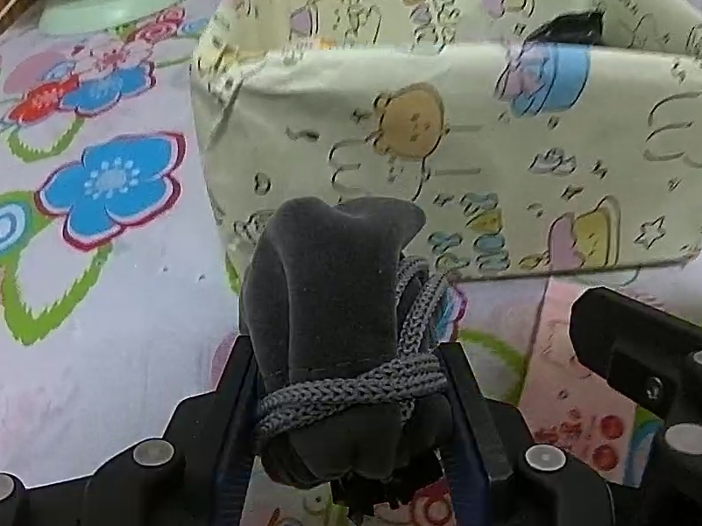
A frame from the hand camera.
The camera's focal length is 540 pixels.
<question>Is it a mistake to try to cover the pale yellow cartoon-print fabric box @ <350, 66> with a cloth cut exactly to the outline of the soft grey cloth pouch? Format: JSON</question>
<answer>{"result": "yes"}</answer>
<question>Would a sticker reading 'bigger of the pair' be misplaced if it went on the pale yellow cartoon-print fabric box @ <350, 66> rather than the soft grey cloth pouch? Format: JSON</question>
<answer>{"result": "no"}</answer>
